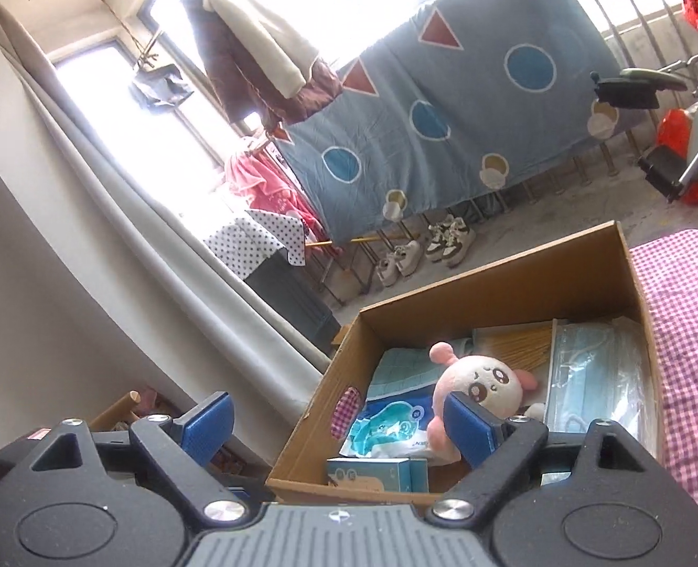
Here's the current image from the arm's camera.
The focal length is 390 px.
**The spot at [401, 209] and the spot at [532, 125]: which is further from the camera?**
the spot at [401, 209]

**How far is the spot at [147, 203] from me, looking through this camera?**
1.22 m

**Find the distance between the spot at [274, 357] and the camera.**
1.35 m

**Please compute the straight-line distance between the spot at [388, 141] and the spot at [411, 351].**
1.45 m

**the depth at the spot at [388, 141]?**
1.77 m

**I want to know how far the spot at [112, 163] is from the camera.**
1.16 m

